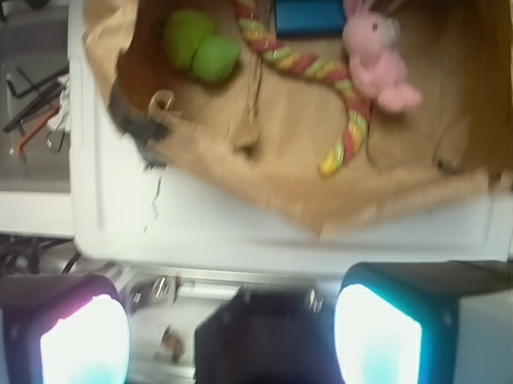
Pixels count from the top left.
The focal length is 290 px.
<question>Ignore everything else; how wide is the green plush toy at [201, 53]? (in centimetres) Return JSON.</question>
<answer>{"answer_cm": 4.5}</answer>
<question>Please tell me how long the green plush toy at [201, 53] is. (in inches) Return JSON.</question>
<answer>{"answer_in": 2.6}</answer>
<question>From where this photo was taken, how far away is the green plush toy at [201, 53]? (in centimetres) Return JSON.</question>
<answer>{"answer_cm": 22.5}</answer>
